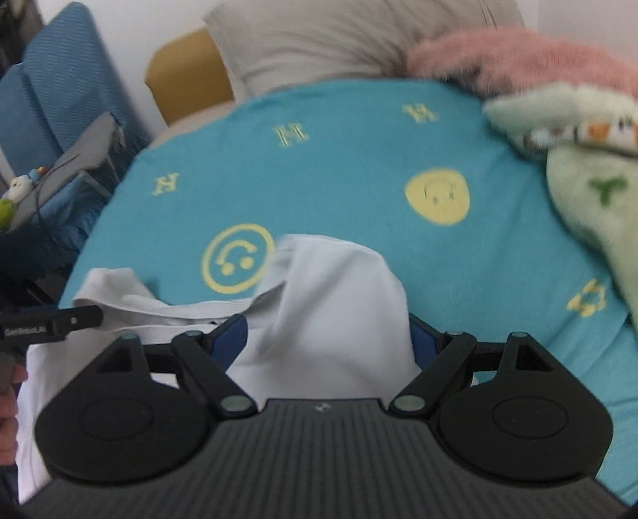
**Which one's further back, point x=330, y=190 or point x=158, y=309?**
Point x=330, y=190

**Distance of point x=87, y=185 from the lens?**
~54.4 cm

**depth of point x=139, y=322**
~18.6 cm

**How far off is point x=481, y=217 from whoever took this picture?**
~23.4 cm

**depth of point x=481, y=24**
~42.1 cm

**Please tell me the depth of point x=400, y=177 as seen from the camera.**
~28.2 cm

